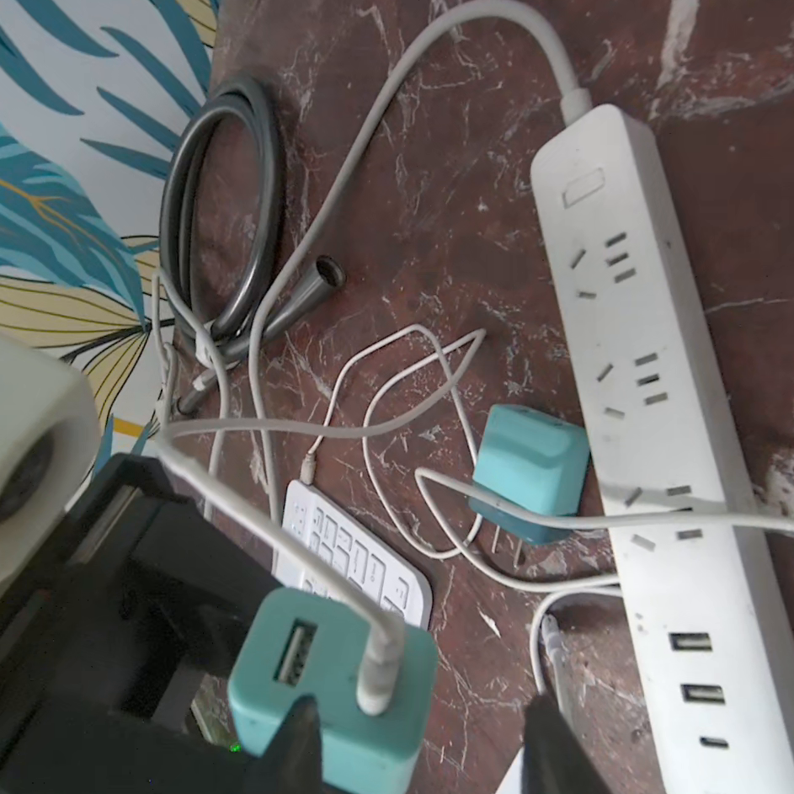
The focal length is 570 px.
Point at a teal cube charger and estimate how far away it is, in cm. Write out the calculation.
Location: (299, 658)
Edges: (236, 662), (426, 725)
Apparent size = √((426 - 236)² + (725 - 662)²) = 200 px
Real size ≈ 4.0 cm
Depth = focal length · real size / apparent size = 570 · 4.0 / 200 = 11.4 cm
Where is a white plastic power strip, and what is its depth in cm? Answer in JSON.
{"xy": [743, 750], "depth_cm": 16.4}
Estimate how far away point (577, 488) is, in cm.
23.0
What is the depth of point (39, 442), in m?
0.10
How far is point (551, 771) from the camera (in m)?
0.08
